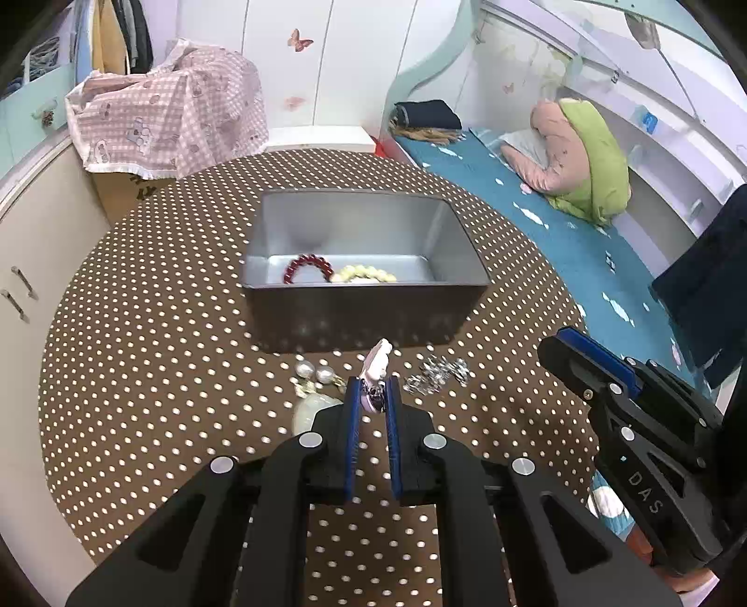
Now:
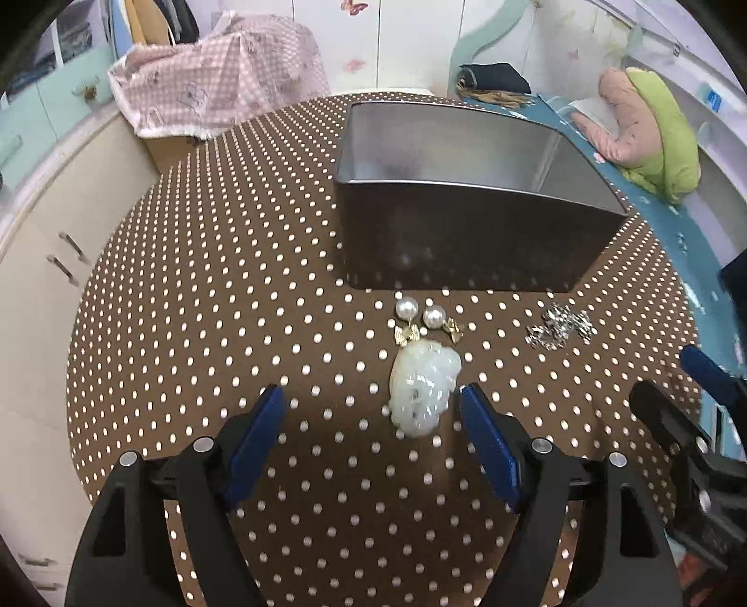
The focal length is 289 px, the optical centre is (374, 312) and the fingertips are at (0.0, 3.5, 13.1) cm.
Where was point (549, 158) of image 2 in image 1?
[438, 228]
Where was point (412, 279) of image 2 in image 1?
[311, 343]
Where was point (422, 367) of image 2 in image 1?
[314, 413]
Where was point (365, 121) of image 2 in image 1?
[276, 209]
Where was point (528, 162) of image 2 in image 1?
[420, 230]
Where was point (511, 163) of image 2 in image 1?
[406, 231]
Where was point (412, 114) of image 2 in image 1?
[318, 201]
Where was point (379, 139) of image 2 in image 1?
[290, 223]
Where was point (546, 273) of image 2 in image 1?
[426, 330]
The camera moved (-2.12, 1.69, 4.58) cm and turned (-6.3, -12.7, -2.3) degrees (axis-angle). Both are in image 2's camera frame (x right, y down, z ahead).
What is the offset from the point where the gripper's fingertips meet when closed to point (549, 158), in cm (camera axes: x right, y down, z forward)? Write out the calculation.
Same point in image 1: (438, 228)
Lens distortion: too large to triangulate
Estimated depth: about 15.7 cm
Right of the camera: about 12.5 cm
Down from the camera: about -11.0 cm
Offset = (right, down, depth) - fingertips = (12.5, -11.0, 15.7) - (0.0, 3.5, 13.1) = (12.5, -14.5, 2.6) cm
Between the fingers? no
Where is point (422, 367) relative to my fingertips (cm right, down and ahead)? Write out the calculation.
Same point in image 1: (314, 413)
Lens distortion: too large to triangulate
Estimated depth: about 12.5 cm
Right of the camera = (x - centre x) * depth / focal length = (422 - 374) * 12.5 / 289 = 2.1 cm
Down from the camera = (y - centre y) * depth / focal length = (367 - 312) * 12.5 / 289 = 2.4 cm
Offset = (right, down, depth) - fingertips = (2.1, 2.4, 12.5) - (0.0, 3.5, 13.1) = (2.1, -1.1, -0.6) cm
Between the fingers? maybe
